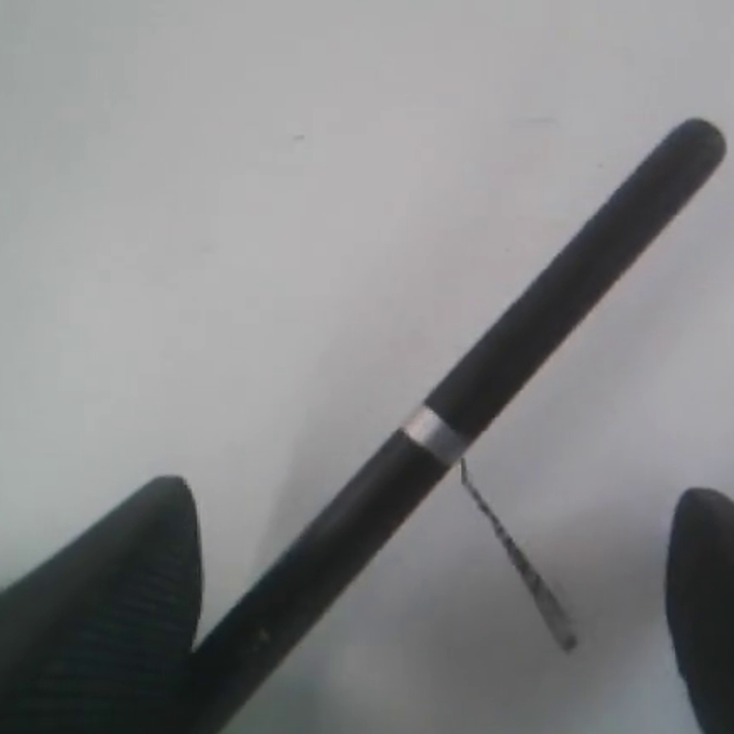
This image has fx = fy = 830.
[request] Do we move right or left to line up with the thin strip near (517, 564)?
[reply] Right for the thin strip near (517, 564).
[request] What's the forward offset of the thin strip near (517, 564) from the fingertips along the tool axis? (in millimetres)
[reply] Roughly 23 mm ahead of the tips.
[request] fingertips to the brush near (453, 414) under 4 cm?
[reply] yes
